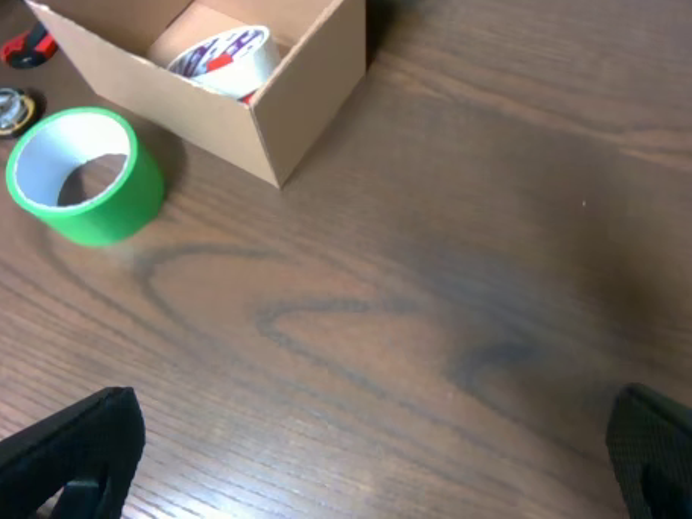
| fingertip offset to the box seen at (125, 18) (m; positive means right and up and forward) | (-0.204, 0.073, 0.366) |
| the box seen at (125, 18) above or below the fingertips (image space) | above |
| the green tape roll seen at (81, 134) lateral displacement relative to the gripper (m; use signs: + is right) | -0.220 |
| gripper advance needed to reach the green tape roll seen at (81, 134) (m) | 0.294 |
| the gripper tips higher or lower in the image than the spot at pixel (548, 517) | higher |
